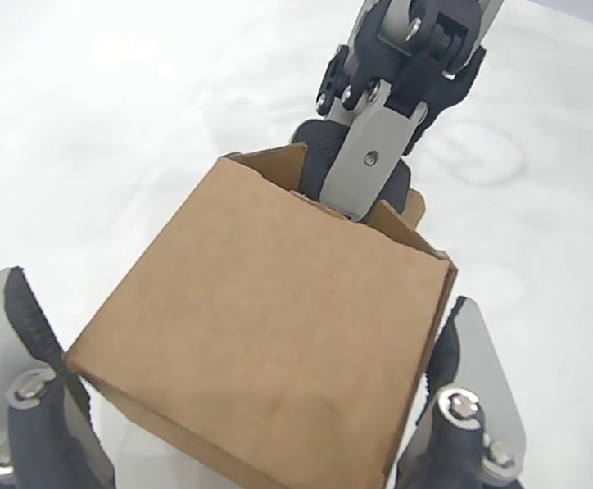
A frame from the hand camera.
From where the picture was taken, point (557, 348) is about 0.209 meters away.
Comparing how far point (90, 245) and point (576, 234) are from the camera, the nearer is point (90, 245).
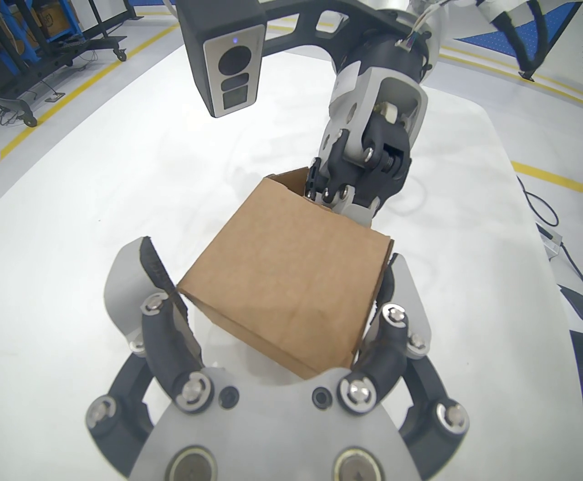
From where the picture was taken, point (150, 178) is about 0.231 meters away.
Comparing how far point (223, 295) and point (172, 111) are from the camera, the nearer is point (223, 295).
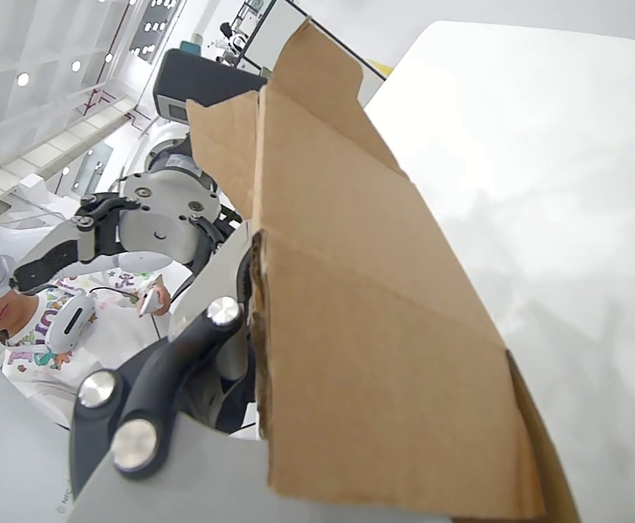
From where the picture was taken, point (70, 12) is about 3.843 meters away.
Comparing how far point (560, 453) and point (53, 156) are from the camera, the nearer is point (560, 453).
